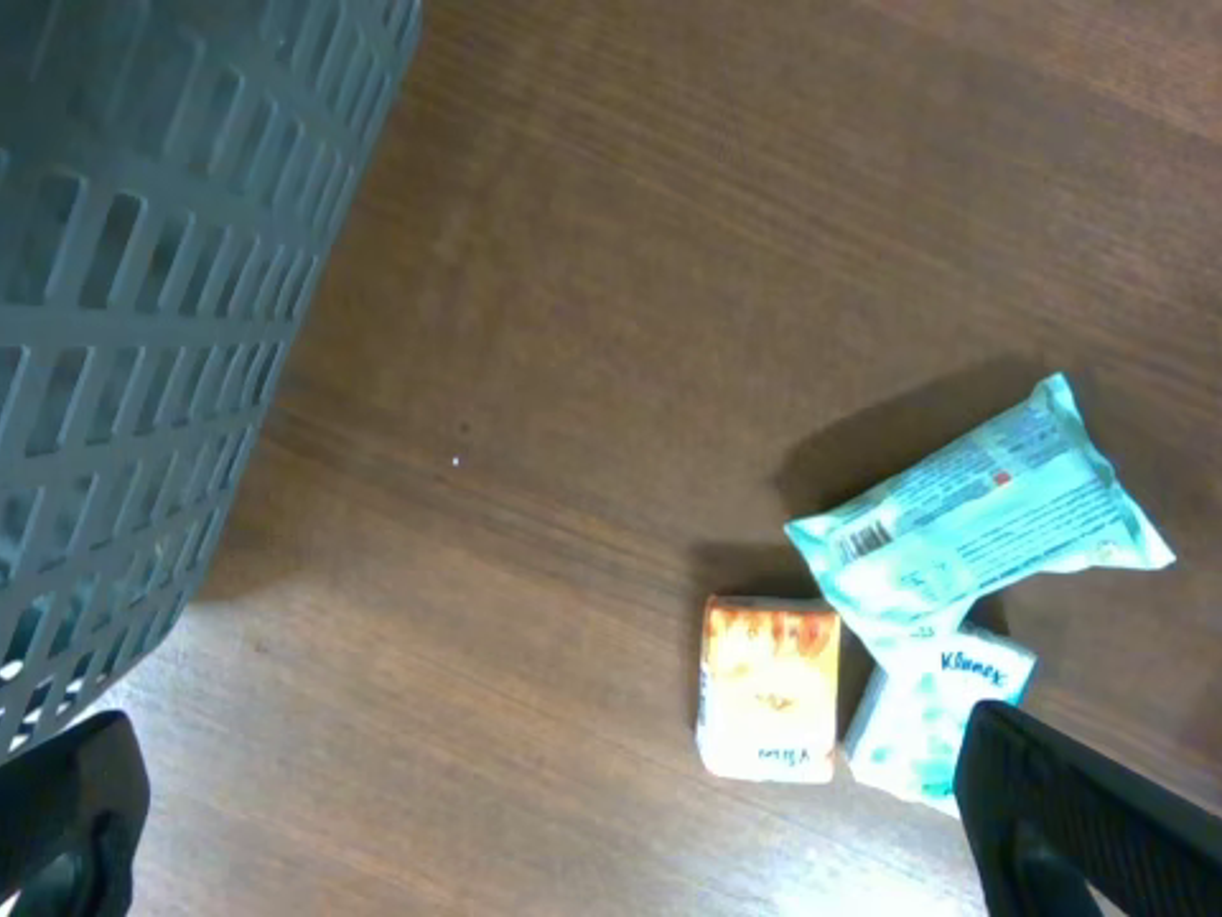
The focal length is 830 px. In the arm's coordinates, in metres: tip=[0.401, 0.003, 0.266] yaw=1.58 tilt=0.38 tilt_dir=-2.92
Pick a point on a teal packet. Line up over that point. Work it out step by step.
Teal packet: pixel (1009, 508)
Going straight down, the gripper lands at: (610, 486)
Offset right in the image ~ 0.156 m
Offset up in the image ~ -0.001 m
Image right, in the arm's axes = (cos(yaw), sin(yaw)) = (cos(1.58), sin(1.58)) = (-0.009, 1.000)
Image up, in the arm's axes = (-sin(yaw), cos(yaw)) = (-1.000, -0.009)
Move = offset right * image right + offset up * image up = 0.156 * (-0.009, 1.000) + (-0.001) * (-1.000, -0.009) = (0.000, 0.156) m
Goal = tip + move = (0.401, 0.003) + (0.000, 0.156) = (0.401, 0.159) m
Length of the move = sqrt(0.000**2 + 0.156**2) = 0.156 m
Lined up to begin with (within 0.02 m)? 0.156 >= 0.02, so no
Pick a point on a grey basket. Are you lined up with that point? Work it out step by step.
Grey basket: pixel (49, 174)
Going straight down, the gripper lands at: (610, 486)
Offset right in the image ~ -0.105 m
Offset up in the image ~ 0.083 m
Image right, in the arm's axes = (cos(yaw), sin(yaw)) = (cos(1.58), sin(1.58)) = (-0.009, 1.000)
Image up, in the arm's axes = (-sin(yaw), cos(yaw)) = (-1.000, -0.009)
Move = offset right * image right + offset up * image up = -0.105 * (-0.009, 1.000) + 0.083 * (-1.000, -0.009) = (-0.082, -0.106) m
Goal = tip + move = (0.401, 0.003) + (-0.082, -0.106) = (0.319, -0.103) m
Length of the move = sqrt((-0.082)**2 + (-0.106)**2) = 0.134 m
Lined up (within 0.02 m)? 0.134 >= 0.02, so no
